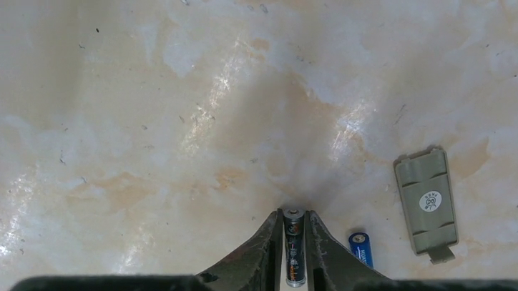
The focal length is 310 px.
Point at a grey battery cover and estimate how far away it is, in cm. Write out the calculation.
Pixel: (421, 169)
Opposite edges: (403, 211), (453, 203)
Apparent size = √((453 - 403)² + (211 - 203)²) = 51 px
True size ≈ 2.5 cm
Depth = focal length × true size / apparent size = 310 × 2.5 / 51 = 15.2 cm
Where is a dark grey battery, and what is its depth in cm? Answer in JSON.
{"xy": [292, 214], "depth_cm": 14.4}
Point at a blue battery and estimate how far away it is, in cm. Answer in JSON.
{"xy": [359, 239], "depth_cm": 15.5}
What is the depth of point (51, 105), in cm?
12.5
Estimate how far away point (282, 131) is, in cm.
13.4
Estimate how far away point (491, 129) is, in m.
0.138
